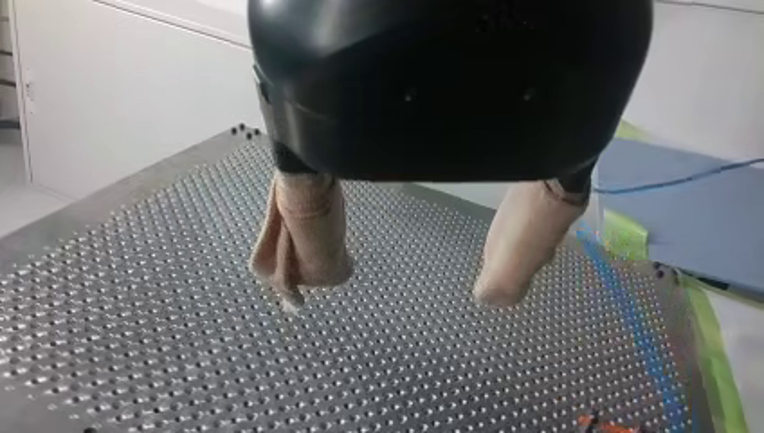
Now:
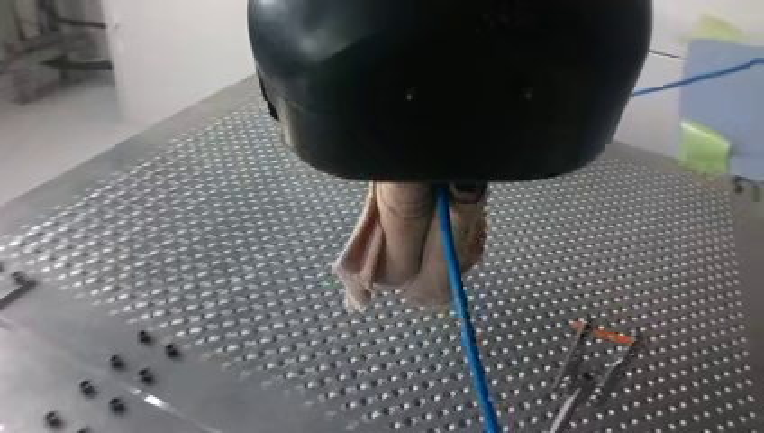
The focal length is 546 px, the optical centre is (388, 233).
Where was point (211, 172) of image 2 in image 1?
[155, 247]
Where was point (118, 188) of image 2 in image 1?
[51, 264]
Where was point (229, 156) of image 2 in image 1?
[174, 230]
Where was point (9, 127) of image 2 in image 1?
out of view
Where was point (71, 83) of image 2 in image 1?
out of view
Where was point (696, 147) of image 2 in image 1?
[618, 234]
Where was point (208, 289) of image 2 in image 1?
[158, 379]
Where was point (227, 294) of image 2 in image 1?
[181, 384]
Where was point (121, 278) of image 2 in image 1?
[59, 367]
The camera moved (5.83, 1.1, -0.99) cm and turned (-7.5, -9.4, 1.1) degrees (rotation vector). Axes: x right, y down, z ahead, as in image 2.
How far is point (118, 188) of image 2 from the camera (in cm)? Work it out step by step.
Same point in image 1: (51, 264)
Lens distortion: small
Corrected for the turn = (51, 264) rotated by (7.5, 9.4, -1.1) degrees = (164, 198)
Shift in x = 164 − 118 = 46 px
Pixels from centre = 164 − 388 = -224 px
Depth = (focal length × move right − pixels from centre × move ahead) ÷ shift = (546 × 5.83 − (-224) × (-0.99)) ÷ 46 = (3183.18 − 221.76) ÷ 46 = 2961.42 ÷ 46 = 64.4 cm
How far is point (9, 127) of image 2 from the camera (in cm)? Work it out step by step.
Same point in image 1: out of view, so can't triangulate
Depth by eye ≈ 192.5 cm
